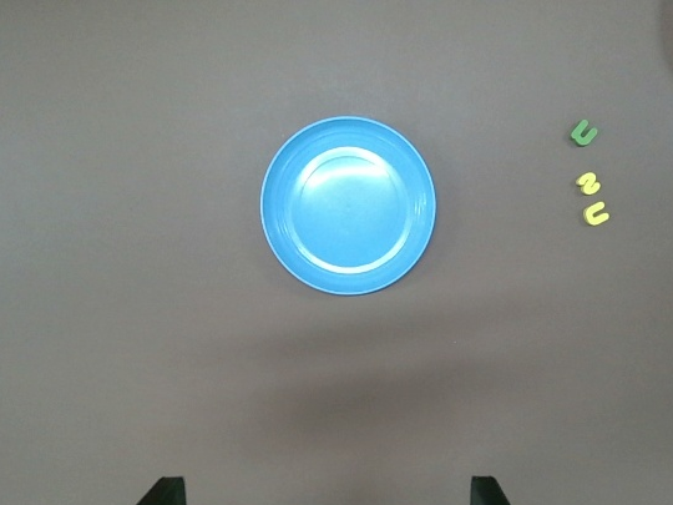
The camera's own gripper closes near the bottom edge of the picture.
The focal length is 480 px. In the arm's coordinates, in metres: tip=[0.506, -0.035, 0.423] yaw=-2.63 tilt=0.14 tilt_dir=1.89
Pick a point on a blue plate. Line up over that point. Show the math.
Blue plate: pixel (348, 207)
Going straight down, the gripper lands at: (360, 278)
Gap right in the image ≈ -0.013 m
Gap up in the image ≈ 0.082 m
Image right, in the arm's axes = (cos(yaw), sin(yaw)) = (cos(-2.63), sin(-2.63)) = (-0.872, -0.490)
Image up, in the arm's axes = (-sin(yaw), cos(yaw)) = (0.490, -0.872)
Move = gap right × image right + gap up × image up = -0.013 × (-0.872, -0.490) + 0.082 × (0.490, -0.872) = (0.052, -0.065) m
Target = tip + move = (0.506, -0.035) + (0.052, -0.065) = (0.558, -0.100) m
Distance to move = √(0.052² + (-0.065)²) = 0.083 m
Lined up to begin with (within 0.02 m)? 0.083 ≥ 0.02, so no
